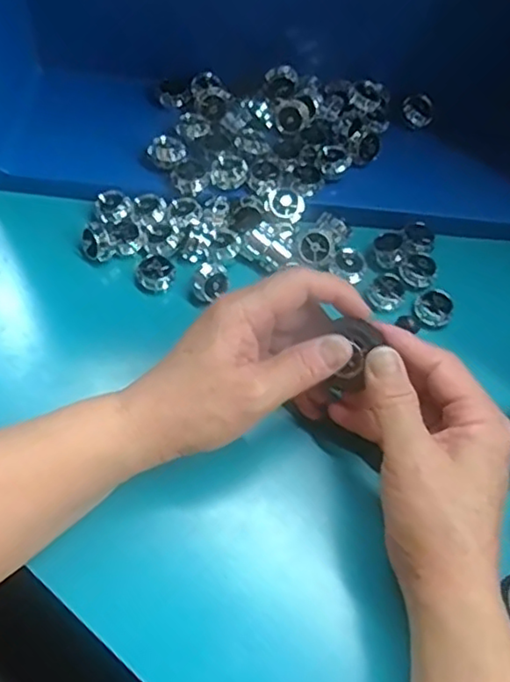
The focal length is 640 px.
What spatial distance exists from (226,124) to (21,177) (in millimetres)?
148

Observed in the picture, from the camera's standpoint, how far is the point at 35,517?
0.302 metres

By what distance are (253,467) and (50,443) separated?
0.123m

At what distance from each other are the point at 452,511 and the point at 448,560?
2.1 cm

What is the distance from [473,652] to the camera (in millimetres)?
272

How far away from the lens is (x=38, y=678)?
0.508m

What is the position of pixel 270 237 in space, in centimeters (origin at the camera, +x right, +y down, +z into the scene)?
(1.1, -6.9, 43.1)

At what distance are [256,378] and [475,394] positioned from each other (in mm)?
110

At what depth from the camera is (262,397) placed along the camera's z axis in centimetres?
30.8

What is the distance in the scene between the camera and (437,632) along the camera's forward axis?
0.283m

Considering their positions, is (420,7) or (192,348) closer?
(192,348)

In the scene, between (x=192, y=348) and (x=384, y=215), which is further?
(x=384, y=215)

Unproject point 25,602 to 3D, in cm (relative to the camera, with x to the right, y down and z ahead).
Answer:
(-19.1, 21.8, 52.6)

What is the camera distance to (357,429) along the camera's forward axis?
359 millimetres

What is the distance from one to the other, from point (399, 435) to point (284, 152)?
24.1 cm

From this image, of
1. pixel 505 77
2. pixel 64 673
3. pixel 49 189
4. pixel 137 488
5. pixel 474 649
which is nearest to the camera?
pixel 474 649

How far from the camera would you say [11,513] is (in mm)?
296

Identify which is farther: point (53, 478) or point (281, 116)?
point (281, 116)

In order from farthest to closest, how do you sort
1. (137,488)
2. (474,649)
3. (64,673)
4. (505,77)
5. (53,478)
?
(505,77) > (64,673) > (137,488) > (53,478) > (474,649)

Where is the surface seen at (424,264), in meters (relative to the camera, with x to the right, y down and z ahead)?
(0.116, -0.052, 0.444)

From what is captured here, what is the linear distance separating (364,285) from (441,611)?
21.8 cm

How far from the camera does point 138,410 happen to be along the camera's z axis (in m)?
0.312

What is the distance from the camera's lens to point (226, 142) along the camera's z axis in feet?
1.492
